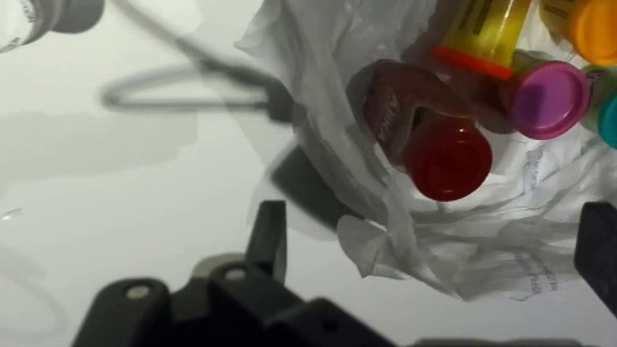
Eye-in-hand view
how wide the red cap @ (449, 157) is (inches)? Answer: approx. 1.7 inches
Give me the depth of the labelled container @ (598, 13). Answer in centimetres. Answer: approx. 32.2 centimetres
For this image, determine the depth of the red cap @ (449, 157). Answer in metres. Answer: approx. 0.290 metres
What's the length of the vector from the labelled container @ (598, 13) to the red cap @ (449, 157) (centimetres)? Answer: approx. 13.1 centimetres
